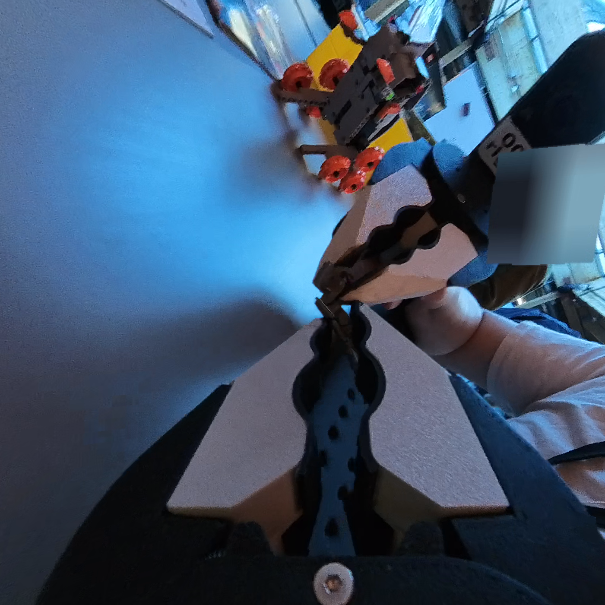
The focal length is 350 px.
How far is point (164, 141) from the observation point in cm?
21.6

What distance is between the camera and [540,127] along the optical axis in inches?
7.52

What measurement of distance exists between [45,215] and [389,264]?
0.131m

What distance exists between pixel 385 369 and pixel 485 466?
0.036 meters

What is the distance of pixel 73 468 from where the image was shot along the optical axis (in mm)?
107

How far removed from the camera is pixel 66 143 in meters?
0.161

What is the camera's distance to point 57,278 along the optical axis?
0.431 ft

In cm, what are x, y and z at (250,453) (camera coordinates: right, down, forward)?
(-1.0, 3.3, 7.3)

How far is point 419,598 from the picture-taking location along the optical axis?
0.042 metres

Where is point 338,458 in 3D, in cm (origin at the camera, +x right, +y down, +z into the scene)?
(2.1, 8.7, 18.1)

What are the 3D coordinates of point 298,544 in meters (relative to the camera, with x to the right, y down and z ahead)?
(-0.001, 0.099, 0.131)

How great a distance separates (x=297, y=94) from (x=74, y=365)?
414 mm

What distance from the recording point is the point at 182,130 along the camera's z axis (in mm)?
235

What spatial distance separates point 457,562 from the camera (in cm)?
4.5

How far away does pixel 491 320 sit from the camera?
1.393 feet
